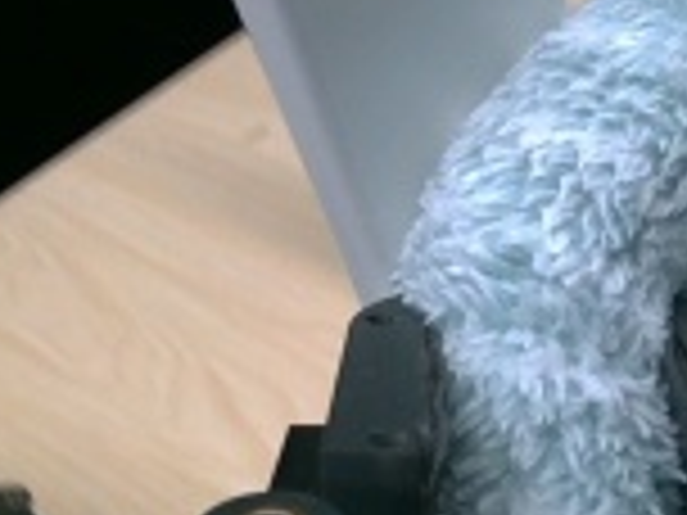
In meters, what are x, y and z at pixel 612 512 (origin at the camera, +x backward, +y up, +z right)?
(-0.081, -0.022, 0.023)

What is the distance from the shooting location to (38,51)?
1.249m

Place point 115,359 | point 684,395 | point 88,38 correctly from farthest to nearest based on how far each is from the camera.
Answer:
point 88,38
point 115,359
point 684,395

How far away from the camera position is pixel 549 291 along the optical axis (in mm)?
90

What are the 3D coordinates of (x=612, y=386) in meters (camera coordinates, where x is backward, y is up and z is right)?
(-0.086, -0.012, 0.024)

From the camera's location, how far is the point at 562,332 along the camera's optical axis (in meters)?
0.089

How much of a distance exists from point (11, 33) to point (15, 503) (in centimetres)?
104.8

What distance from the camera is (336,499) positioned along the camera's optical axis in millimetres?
74

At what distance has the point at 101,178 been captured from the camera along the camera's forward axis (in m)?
0.537

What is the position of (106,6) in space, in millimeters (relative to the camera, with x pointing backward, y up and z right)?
(-1289, 313, -293)

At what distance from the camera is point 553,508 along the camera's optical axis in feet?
0.268

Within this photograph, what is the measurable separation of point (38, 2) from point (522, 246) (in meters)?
1.240

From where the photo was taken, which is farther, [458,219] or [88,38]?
[88,38]

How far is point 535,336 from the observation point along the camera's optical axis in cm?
8.9

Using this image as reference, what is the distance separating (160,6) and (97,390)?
1022mm

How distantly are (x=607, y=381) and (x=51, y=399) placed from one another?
0.347 m

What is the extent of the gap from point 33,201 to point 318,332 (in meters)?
0.232

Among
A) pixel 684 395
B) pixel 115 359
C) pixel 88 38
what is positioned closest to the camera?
pixel 684 395

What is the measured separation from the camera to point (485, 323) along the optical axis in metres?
0.091

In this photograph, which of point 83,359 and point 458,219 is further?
point 83,359

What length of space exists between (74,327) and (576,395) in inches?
14.78

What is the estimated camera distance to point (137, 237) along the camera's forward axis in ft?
1.567

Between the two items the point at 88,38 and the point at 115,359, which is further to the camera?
the point at 88,38
